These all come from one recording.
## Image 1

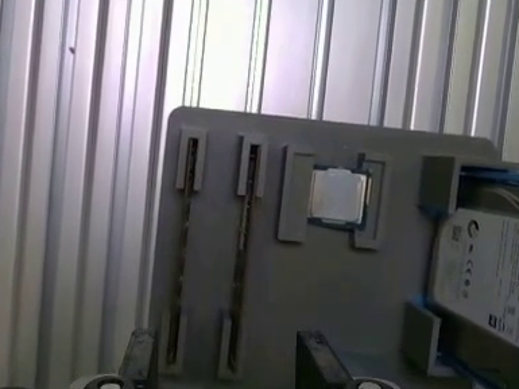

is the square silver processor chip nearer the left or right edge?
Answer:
right
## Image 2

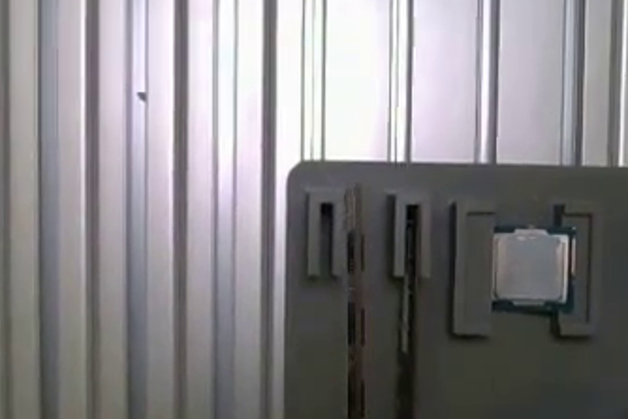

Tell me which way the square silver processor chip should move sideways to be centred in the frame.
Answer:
left
